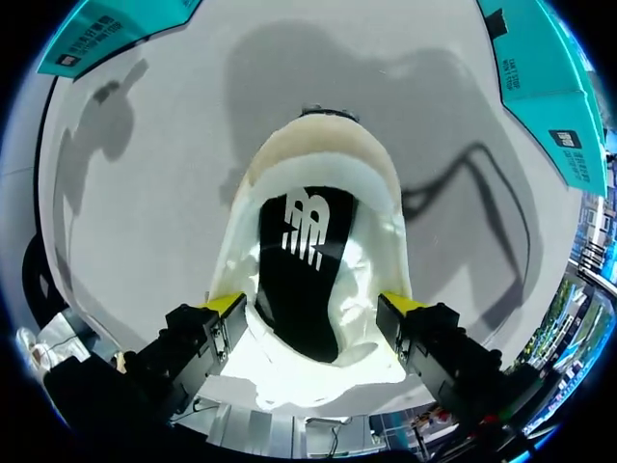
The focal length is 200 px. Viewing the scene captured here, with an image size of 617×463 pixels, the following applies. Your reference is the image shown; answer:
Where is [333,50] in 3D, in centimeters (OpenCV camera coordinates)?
(1.8, -15.6, 13.7)

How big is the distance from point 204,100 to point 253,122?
5.7 centimetres

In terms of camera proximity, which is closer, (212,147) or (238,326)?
(238,326)

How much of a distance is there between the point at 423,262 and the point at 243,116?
0.223m

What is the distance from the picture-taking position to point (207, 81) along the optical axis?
14.1cm

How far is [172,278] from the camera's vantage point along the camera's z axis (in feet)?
0.618

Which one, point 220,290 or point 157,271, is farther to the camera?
point 157,271

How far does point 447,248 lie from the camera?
7.31 inches

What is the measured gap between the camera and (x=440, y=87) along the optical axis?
144 mm

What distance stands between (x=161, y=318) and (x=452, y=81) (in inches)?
18.30

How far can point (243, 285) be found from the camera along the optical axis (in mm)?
106

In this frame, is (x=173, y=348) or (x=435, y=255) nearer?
(x=173, y=348)

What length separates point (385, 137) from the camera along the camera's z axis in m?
0.159

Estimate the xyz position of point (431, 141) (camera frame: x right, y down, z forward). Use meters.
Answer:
(0.111, -0.076, 0.159)

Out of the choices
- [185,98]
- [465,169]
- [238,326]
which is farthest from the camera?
[465,169]

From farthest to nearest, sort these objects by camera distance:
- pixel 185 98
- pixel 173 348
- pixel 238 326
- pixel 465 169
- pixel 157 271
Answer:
pixel 157 271
pixel 465 169
pixel 185 98
pixel 238 326
pixel 173 348

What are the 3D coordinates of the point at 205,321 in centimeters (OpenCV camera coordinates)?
(-4.1, 3.8, 6.3)

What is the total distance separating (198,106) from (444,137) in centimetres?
23.8

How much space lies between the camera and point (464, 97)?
0.145 m

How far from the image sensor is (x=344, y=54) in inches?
5.44

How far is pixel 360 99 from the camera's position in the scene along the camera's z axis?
15.0 cm

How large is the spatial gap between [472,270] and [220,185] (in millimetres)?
300

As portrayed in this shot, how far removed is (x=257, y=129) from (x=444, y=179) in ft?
0.590
